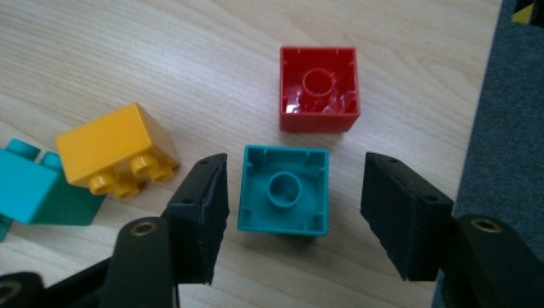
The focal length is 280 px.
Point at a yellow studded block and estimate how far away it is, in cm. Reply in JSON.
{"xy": [116, 149], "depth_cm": 9.7}
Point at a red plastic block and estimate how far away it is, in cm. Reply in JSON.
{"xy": [320, 89], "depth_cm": 12.3}
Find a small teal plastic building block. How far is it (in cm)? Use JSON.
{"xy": [285, 189], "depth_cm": 11.1}
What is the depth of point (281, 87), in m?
0.108
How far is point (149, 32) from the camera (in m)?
0.146
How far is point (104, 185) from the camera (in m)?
0.098
